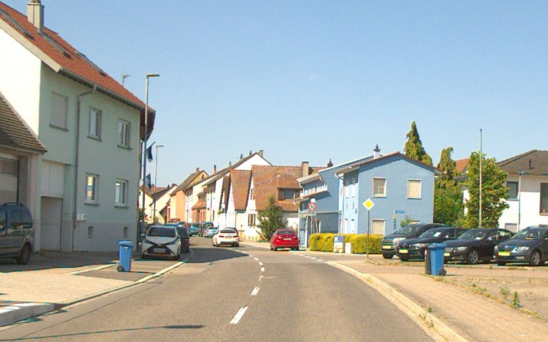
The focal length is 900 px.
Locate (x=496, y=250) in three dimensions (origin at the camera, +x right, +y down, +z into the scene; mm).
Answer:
(8654, 2953, 34175)

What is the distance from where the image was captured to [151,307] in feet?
56.3

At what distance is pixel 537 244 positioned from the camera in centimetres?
3392

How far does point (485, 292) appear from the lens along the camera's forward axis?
18.6 metres

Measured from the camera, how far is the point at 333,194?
72.3 m

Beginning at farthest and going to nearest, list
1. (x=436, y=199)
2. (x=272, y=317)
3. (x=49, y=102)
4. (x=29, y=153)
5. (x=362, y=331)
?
1. (x=436, y=199)
2. (x=49, y=102)
3. (x=29, y=153)
4. (x=272, y=317)
5. (x=362, y=331)

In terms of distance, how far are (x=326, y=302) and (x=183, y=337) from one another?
6211 mm

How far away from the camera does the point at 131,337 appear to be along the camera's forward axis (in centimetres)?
1246

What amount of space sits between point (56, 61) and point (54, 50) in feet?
12.9

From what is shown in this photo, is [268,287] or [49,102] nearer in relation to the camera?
[268,287]

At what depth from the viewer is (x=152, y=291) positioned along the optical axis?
21.9 m

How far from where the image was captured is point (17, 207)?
28.9m

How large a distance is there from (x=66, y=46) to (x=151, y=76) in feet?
20.9

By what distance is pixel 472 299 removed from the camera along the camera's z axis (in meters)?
17.2

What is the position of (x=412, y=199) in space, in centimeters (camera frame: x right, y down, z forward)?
(972, 192, 6230)

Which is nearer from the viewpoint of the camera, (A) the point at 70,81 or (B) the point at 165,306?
(B) the point at 165,306

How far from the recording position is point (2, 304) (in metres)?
15.9

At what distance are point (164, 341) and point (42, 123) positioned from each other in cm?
2542

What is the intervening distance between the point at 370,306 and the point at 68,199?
79.7 ft

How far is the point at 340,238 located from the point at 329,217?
13.8 metres

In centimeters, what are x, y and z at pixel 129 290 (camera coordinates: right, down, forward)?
(-354, 280, 2221)

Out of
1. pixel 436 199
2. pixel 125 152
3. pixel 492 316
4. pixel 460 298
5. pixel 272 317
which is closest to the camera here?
pixel 492 316

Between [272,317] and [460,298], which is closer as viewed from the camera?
[272,317]
